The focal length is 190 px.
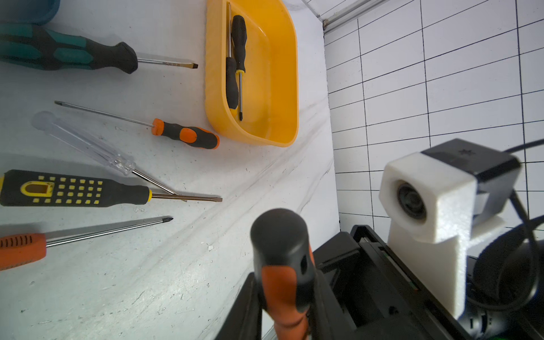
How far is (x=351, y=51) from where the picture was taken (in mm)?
638

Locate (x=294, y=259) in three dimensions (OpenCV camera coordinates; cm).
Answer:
(0.4, 2.7, 6.3)

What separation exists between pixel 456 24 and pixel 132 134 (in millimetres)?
727

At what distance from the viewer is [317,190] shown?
1.796 ft

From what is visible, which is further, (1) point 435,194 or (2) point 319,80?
(2) point 319,80

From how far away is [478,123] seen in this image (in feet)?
1.55

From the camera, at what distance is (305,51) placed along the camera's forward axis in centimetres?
52.8

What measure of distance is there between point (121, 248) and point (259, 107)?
281mm

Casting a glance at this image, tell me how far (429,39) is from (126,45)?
2.214 feet

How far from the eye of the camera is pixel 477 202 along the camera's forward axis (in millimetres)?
76

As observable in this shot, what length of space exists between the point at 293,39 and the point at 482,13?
1.563ft

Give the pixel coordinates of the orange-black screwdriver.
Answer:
[279, 235]

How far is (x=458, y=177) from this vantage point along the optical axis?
0.247 ft

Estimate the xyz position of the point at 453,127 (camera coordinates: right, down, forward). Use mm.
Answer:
(452, -108, 501)

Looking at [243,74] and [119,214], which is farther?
[243,74]

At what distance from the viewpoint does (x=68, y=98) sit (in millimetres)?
174

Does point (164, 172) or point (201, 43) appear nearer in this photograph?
point (164, 172)

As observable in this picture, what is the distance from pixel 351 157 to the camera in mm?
676
